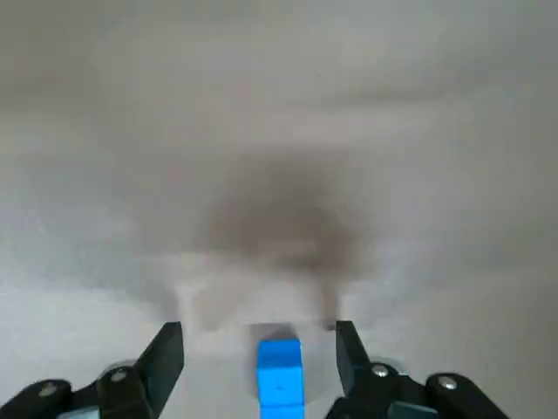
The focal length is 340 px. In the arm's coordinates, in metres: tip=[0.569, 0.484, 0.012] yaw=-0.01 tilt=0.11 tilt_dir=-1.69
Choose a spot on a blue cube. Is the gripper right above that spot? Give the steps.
Blue cube: at (281, 375)
Going straight down, the gripper lands at: (262, 323)
Error right in the image ≈ 0.009 m
Error up in the image ≈ -0.012 m
Image right, in the arm's axes = (cos(yaw), sin(yaw)) = (cos(-0.01), sin(-0.01)) = (1.000, -0.010)
Image up, in the arm's axes = (-sin(yaw), cos(yaw)) = (0.010, 1.000)
Move = error right × image right + error up × image up = 0.009 × (1.000, -0.010) + (-0.012) × (0.010, 1.000) = (0.009, -0.012) m
New position = tip + move = (0.569, 0.484) + (0.009, -0.012) = (0.578, 0.472) m
Distance to move = √(0.009² + (-0.012)²) = 0.015 m
Lined up (within 0.02 m)? 0.015 < 0.02, so yes
